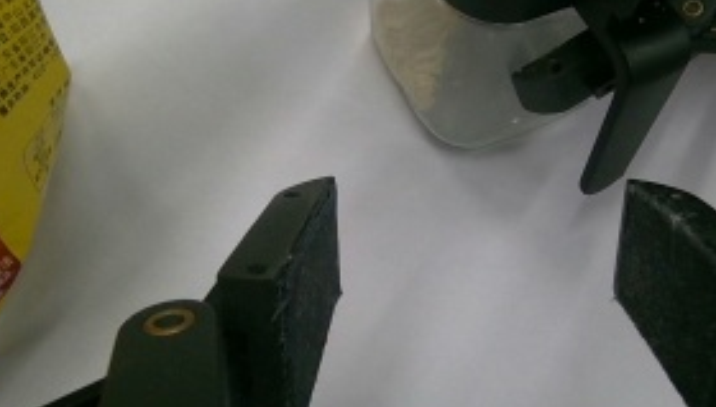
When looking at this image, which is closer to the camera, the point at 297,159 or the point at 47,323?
the point at 47,323

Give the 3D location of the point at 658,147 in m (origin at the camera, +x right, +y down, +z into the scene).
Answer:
(0.118, -0.022, 0.207)

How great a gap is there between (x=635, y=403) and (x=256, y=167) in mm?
141

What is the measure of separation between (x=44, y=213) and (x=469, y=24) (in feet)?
0.432

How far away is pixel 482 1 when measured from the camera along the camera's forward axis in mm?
130

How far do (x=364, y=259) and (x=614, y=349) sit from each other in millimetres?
85

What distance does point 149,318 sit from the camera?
0.073 meters

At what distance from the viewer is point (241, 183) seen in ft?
0.594

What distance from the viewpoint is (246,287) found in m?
0.073

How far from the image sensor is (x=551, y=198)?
191mm

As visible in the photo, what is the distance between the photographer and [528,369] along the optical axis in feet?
0.536

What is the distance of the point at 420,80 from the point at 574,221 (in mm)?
72

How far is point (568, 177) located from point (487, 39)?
0.232 feet

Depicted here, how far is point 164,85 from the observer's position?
0.636 feet

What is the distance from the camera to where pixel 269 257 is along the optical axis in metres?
0.078

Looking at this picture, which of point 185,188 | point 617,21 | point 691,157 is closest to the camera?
point 617,21

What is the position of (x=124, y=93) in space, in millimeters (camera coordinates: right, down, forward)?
(-75, -36, 191)

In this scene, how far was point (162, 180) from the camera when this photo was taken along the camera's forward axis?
0.586 feet

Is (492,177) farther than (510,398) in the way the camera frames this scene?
Yes

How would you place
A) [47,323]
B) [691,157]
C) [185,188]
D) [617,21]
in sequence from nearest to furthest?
[617,21] → [47,323] → [185,188] → [691,157]

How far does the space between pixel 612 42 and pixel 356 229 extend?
0.092m

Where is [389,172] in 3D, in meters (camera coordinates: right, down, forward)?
(0.011, -0.010, 0.188)

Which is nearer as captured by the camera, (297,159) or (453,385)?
(453,385)
